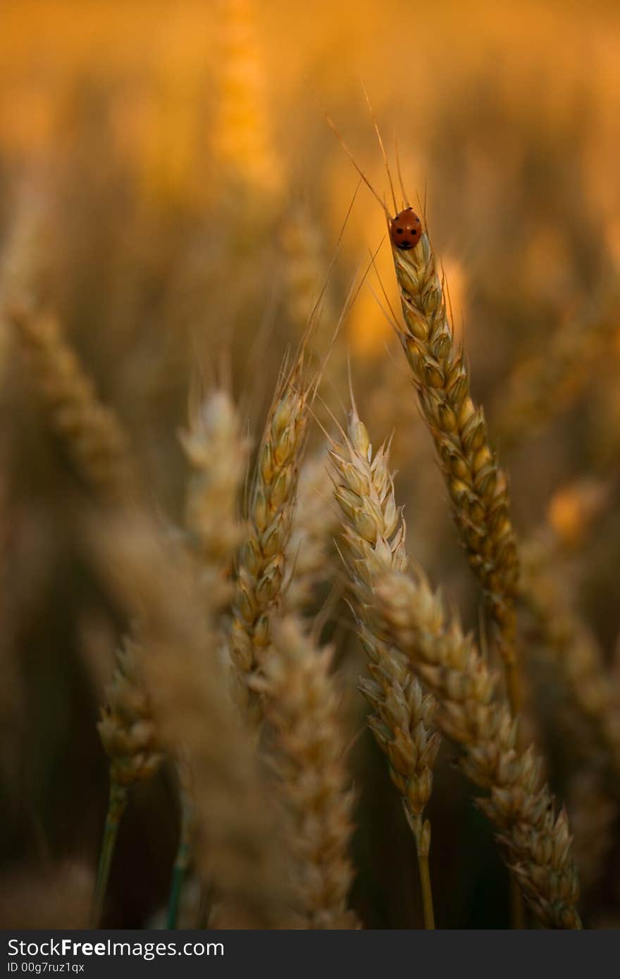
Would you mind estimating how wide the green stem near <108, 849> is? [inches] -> 0.1 inches
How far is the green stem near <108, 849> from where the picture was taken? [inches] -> Close to 9.2 inches.
